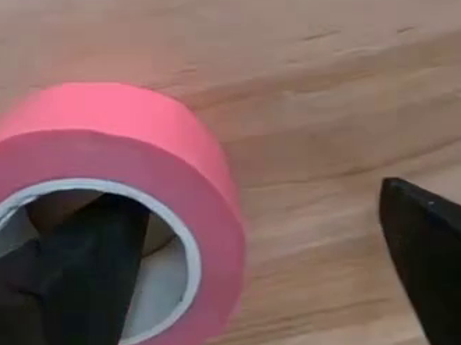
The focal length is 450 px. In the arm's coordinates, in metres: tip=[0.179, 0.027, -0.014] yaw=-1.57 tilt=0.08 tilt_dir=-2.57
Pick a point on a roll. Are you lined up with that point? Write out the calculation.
Roll: at (105, 138)
Spot straight below the gripper: (268, 173)
Offset right in the picture: about -0.032 m
Offset up in the picture: about 0.028 m
Picture right, in the arm's axes = (cos(yaw), sin(yaw)) = (cos(-1.57), sin(-1.57)) = (0.001, -1.000)
Picture up, in the arm's axes = (-sin(yaw), cos(yaw)) = (1.000, 0.001)
Move = offset right * picture right + offset up * picture up = -0.032 * (0.001, -1.000) + 0.028 * (1.000, 0.001) = (0.028, 0.032) m
Target = tip + move = (0.179, 0.027) + (0.028, 0.032) = (0.207, 0.059) m
Distance to move = sqrt(0.028^2 + 0.032^2) = 0.043 m
Lined up (within 0.02 m)? 0.043 >= 0.02, so no
